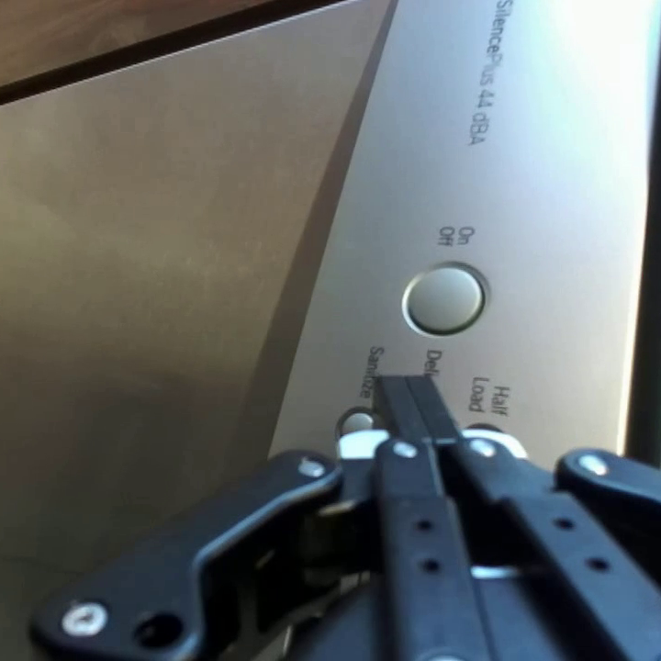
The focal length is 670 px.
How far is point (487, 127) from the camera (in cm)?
21.0
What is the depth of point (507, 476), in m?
0.117
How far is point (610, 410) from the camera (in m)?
0.161
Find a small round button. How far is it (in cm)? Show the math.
Pixel: (442, 301)
Edges: (406, 300), (483, 300)
Size in the image = 483 - 406 = 77 px
Real size ≈ 2.2 cm
Depth = focal length × real size / size in the image = 670 × 2.2 / 77 = 19.1 cm
